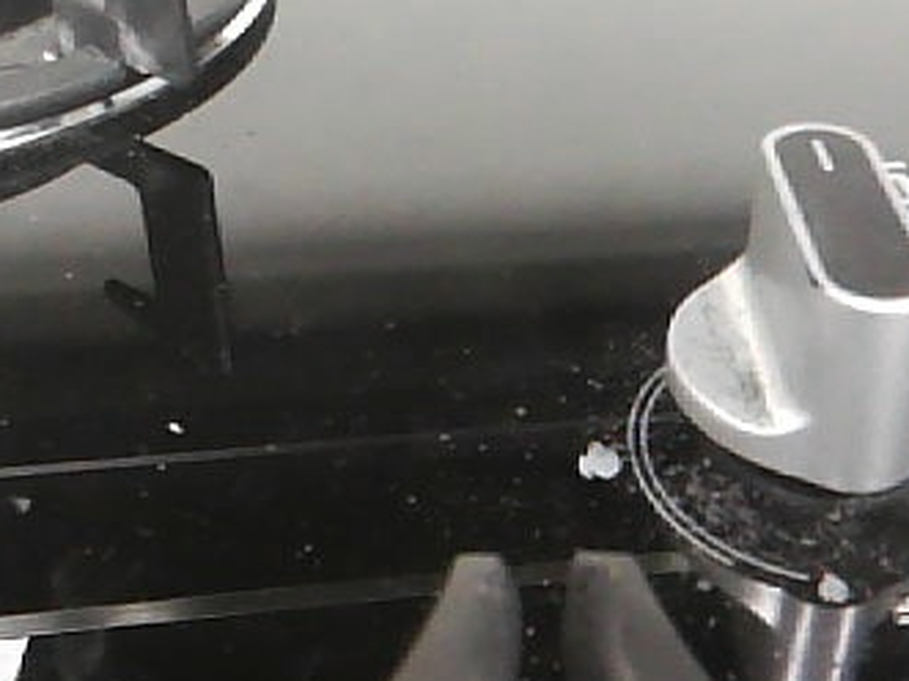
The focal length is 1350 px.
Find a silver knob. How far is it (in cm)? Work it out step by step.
Location: (825, 325)
Edge pixels: (773, 473), (908, 206)
Span in pixels = sqrt((908 - 773)^2 + (473 - 206)^2) = 299 px
Real span: about 3.7 cm
Depth = focal length * real span / span in pixels = 1350 * 3.7 / 299 = 16.7 cm
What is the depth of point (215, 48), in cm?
28.5
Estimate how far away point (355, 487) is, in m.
0.180
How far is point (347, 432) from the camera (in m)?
0.189
